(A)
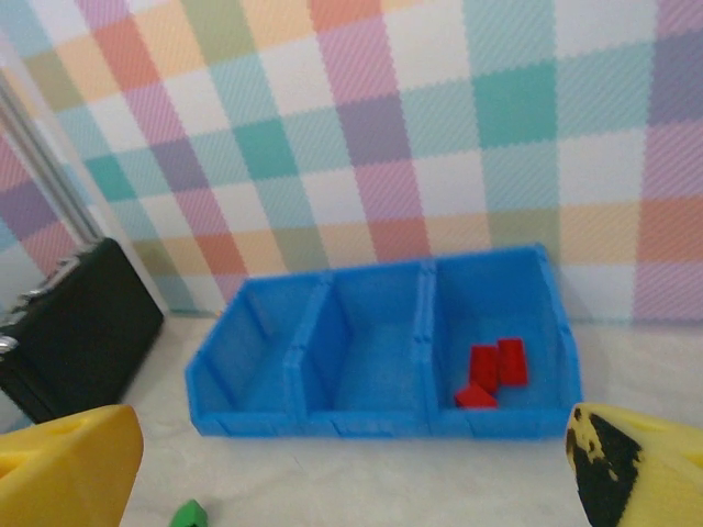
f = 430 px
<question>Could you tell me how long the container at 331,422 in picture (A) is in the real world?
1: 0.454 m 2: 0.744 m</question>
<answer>1: 0.454 m</answer>
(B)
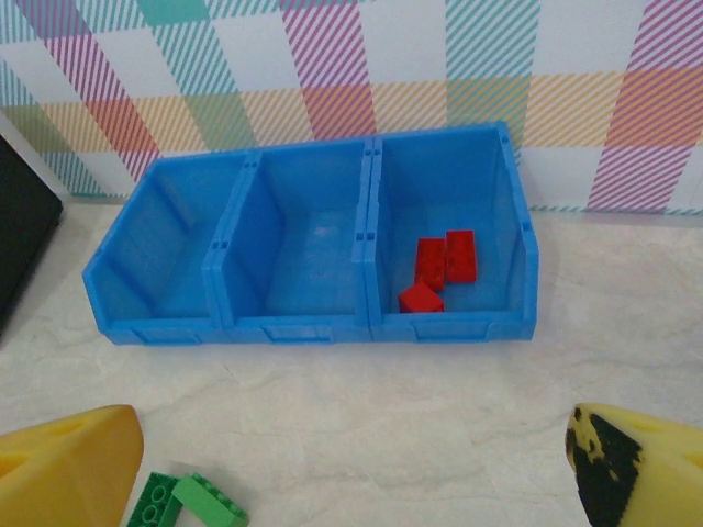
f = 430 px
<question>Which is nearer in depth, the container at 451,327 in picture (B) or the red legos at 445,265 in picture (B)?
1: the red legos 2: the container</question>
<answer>2: the container</answer>
